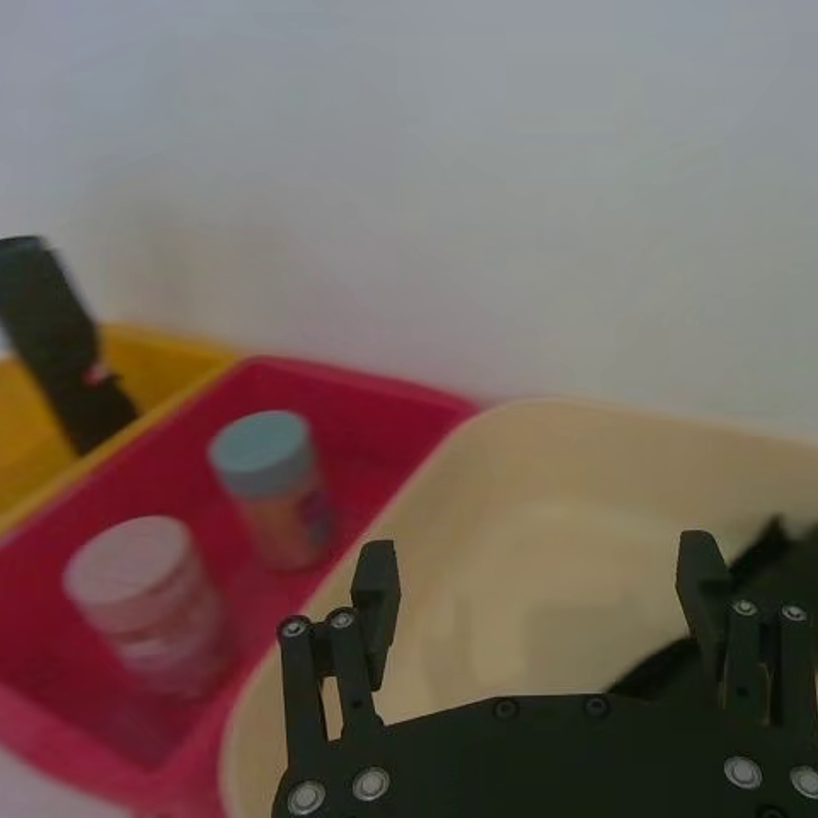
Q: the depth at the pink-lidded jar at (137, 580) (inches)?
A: 11.0
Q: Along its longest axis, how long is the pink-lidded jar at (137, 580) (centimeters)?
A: 8.6
